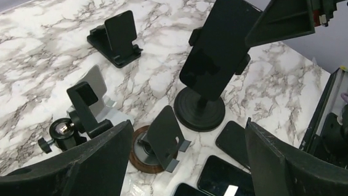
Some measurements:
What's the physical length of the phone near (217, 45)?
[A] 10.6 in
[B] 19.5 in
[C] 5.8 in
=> [C]
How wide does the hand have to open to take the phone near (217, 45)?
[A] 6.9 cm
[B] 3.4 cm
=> [A]
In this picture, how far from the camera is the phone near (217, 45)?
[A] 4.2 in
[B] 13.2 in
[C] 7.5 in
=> [B]
